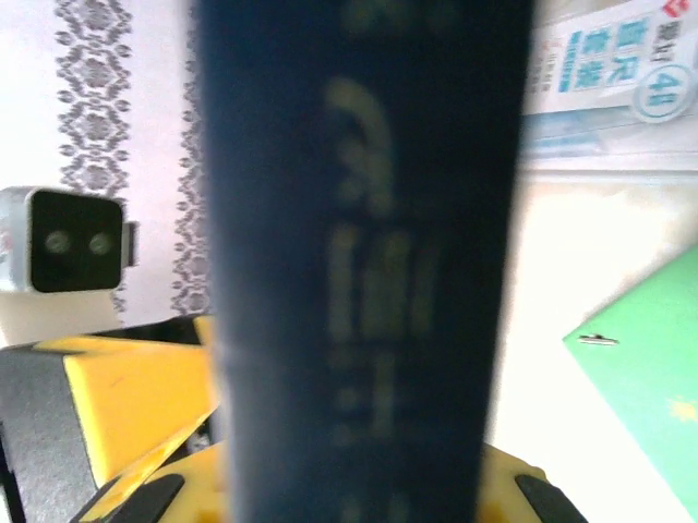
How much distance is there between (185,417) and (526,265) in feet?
0.640

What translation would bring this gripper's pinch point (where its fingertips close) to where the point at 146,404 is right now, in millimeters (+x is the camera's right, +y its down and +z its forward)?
(-56, 3, 24)

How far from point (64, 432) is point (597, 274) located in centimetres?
22.3

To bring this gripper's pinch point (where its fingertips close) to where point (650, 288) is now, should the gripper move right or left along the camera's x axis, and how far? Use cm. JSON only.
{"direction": "right", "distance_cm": 12.2}

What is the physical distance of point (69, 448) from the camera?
0.380 ft

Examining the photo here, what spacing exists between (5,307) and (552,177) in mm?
261

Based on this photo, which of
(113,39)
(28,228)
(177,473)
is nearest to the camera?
(177,473)

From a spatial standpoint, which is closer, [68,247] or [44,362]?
[44,362]

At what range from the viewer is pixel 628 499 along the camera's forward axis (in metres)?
0.197

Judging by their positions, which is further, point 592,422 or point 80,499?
point 592,422

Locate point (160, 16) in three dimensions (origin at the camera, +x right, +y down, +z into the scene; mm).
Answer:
(-216, -286, 487)

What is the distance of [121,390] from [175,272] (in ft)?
1.737

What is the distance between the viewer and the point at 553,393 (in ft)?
0.751

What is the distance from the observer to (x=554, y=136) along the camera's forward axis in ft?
0.738

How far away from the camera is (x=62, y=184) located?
505 mm

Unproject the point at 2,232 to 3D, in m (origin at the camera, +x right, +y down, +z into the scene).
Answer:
(-0.136, -0.013, 0.167)

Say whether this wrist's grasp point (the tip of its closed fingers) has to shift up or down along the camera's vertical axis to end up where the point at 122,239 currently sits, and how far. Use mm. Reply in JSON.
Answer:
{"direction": "up", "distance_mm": 48}

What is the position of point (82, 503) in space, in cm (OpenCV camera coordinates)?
(-7.2, 6.5, 11.5)

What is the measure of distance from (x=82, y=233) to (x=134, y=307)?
46.9 cm

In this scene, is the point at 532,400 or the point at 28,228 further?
the point at 532,400

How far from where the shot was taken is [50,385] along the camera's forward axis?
0.117 m

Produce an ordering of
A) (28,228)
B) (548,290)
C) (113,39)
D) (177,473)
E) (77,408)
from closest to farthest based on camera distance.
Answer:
1. (177,473)
2. (77,408)
3. (28,228)
4. (548,290)
5. (113,39)

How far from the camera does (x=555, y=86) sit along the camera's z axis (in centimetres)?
22.3

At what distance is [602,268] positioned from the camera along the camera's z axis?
206 millimetres

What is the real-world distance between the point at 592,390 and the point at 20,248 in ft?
0.857

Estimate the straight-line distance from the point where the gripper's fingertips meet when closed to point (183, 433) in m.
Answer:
0.056

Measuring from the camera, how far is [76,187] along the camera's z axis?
51.3cm
